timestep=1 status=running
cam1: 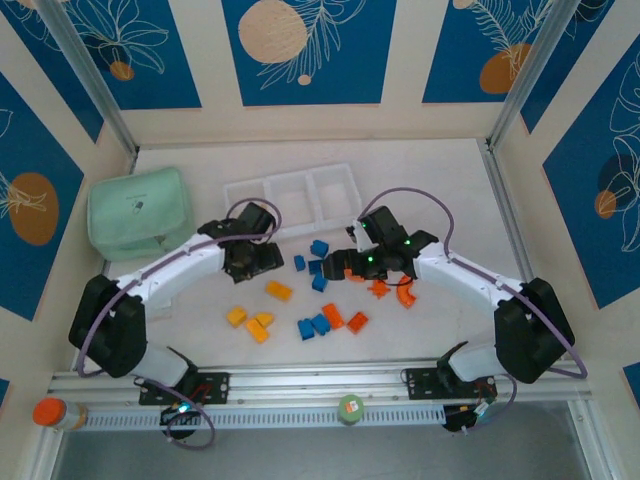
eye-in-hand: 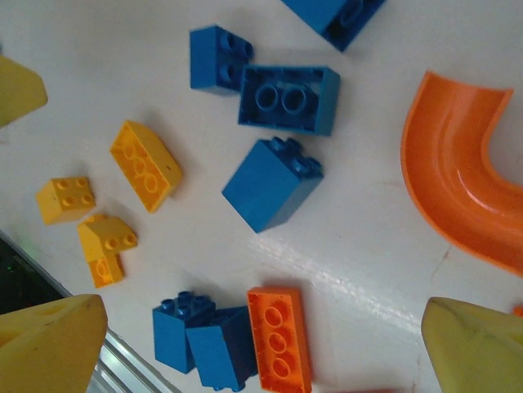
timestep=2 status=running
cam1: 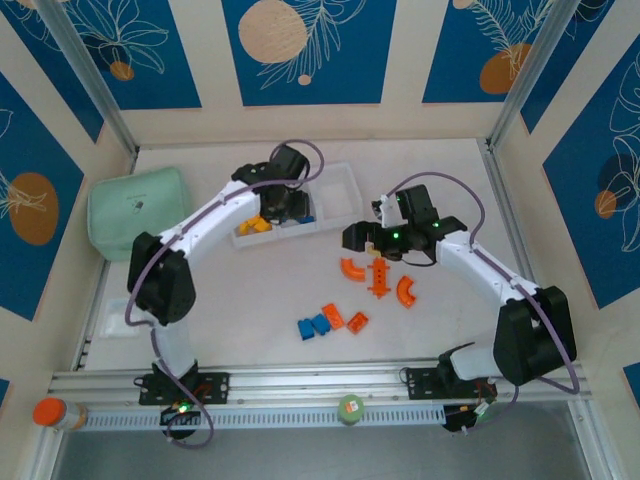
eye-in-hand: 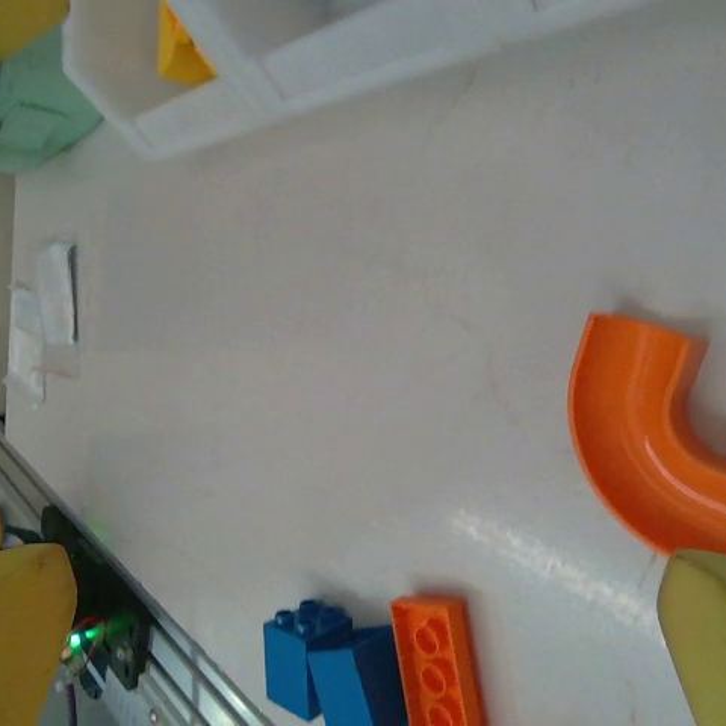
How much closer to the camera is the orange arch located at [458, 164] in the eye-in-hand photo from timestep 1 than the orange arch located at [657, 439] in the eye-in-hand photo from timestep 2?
4.7 centimeters.

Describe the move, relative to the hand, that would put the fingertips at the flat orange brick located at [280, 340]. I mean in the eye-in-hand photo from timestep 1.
1.1 centimeters right, then 9.4 centimeters down, then 6.6 centimeters forward.

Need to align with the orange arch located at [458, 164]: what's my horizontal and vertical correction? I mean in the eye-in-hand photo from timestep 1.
8.0 centimeters right, then 2.5 centimeters up.

